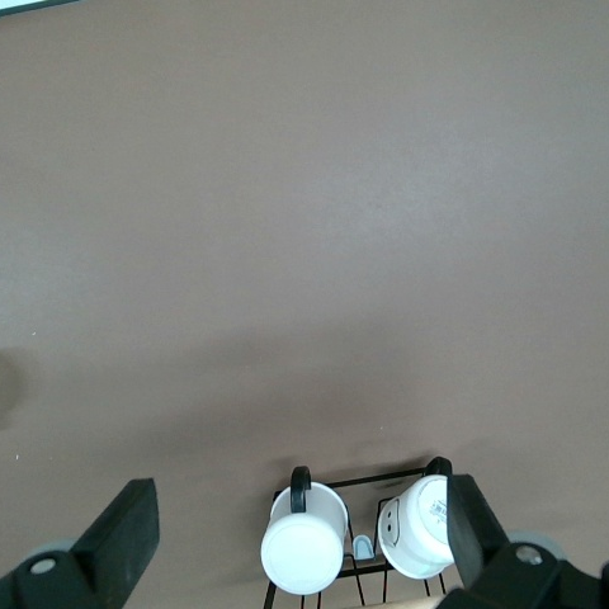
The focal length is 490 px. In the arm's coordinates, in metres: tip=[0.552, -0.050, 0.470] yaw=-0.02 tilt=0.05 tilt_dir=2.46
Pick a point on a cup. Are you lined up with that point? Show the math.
Cup: pixel (412, 523)
Where the gripper would land: (337, 321)
Offset right in the image ≈ 0.079 m
Offset up in the image ≈ -0.194 m
Image right, in the arm's axes = (cos(yaw), sin(yaw)) = (cos(-0.02), sin(-0.02)) = (1.000, -0.020)
Image up, in the arm's axes = (-sin(yaw), cos(yaw)) = (0.020, 1.000)
Move = offset right × image right + offset up × image up = 0.079 × (1.000, -0.020) + (-0.194) × (0.020, 1.000) = (0.075, -0.196) m
Target = tip + move = (0.552, -0.050) + (0.075, -0.196) = (0.627, -0.246) m
Distance to move = √(0.075² + (-0.196)²) = 0.210 m
Lined up (within 0.02 m)? 0.210 ≥ 0.02, so no
